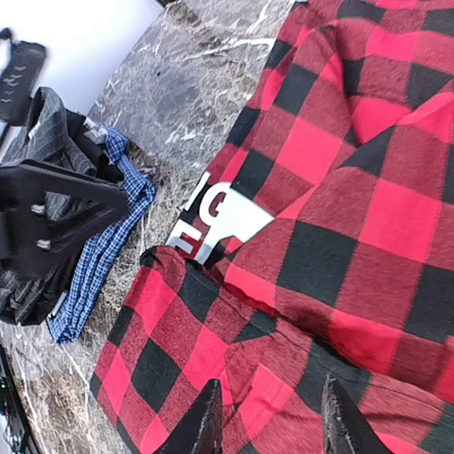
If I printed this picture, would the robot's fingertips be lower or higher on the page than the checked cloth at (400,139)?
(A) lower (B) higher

A

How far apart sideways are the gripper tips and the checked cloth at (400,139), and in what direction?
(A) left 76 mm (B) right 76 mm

B

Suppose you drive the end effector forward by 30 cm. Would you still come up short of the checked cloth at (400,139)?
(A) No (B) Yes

A

